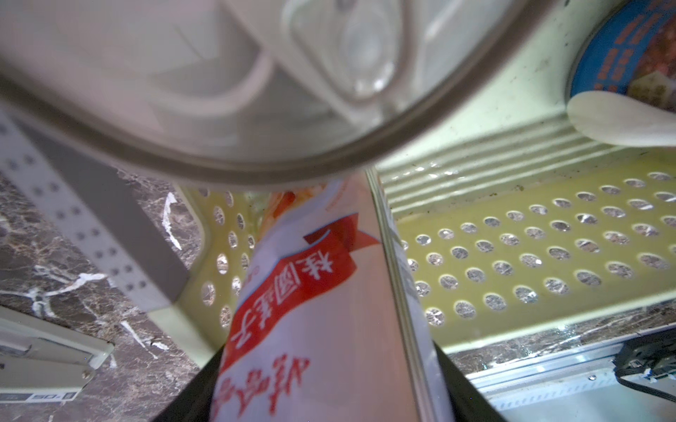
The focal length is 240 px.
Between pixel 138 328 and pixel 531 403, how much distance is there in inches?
21.14

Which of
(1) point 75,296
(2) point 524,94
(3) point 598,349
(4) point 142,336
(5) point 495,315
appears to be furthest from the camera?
(3) point 598,349

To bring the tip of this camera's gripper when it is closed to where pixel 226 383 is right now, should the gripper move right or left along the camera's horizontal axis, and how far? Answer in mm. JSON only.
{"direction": "left", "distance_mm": 27}

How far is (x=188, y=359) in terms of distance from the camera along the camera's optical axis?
0.23 m

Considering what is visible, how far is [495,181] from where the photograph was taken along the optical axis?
16.0 centimetres

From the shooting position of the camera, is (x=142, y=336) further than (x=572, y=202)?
Yes

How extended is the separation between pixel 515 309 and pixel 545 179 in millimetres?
102

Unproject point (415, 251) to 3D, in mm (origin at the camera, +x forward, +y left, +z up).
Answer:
(149, -54, -24)

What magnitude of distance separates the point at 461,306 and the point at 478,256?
0.03 m

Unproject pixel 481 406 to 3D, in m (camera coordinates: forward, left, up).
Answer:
(0.061, -0.039, -0.048)

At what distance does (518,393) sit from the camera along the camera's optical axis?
0.34m

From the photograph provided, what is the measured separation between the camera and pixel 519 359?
0.30m

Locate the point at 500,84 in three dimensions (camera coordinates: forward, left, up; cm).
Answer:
(12.9, -9.3, 6.4)

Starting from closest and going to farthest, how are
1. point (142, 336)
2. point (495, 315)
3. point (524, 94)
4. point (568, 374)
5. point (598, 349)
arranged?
point (495, 315) → point (524, 94) → point (142, 336) → point (598, 349) → point (568, 374)

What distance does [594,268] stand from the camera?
114 millimetres

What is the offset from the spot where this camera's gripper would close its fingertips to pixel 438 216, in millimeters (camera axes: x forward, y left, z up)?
(70, -75, 47)

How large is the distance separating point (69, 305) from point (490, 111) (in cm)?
32.1

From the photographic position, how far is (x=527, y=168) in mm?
157

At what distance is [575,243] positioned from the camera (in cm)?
12.5

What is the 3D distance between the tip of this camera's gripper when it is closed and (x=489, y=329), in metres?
0.07

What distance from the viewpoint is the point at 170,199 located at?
147 mm

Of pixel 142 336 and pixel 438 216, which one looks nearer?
pixel 438 216

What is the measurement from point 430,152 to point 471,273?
2.73 inches

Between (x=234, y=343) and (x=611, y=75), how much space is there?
0.639 ft

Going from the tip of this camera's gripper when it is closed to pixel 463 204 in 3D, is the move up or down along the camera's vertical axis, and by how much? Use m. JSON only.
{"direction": "up", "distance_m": 0.054}

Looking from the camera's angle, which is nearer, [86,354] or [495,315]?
[495,315]

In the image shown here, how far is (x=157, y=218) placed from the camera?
0.500 feet
